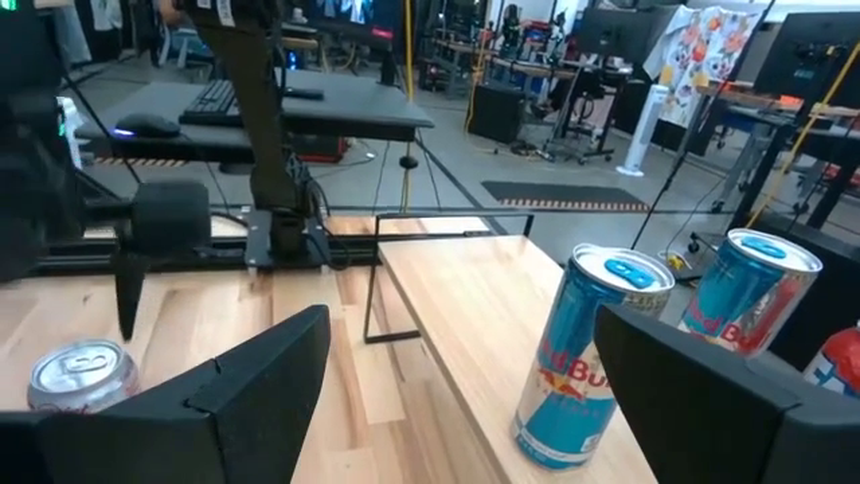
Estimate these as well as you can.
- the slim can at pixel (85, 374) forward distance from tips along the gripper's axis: 16 cm
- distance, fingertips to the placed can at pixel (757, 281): 25 cm
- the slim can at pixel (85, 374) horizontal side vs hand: Left
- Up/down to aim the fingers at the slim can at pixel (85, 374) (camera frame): Down
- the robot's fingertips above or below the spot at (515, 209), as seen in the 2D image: Below
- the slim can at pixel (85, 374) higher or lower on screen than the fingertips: Lower
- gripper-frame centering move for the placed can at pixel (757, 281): Right: 20 cm / down: 6 cm
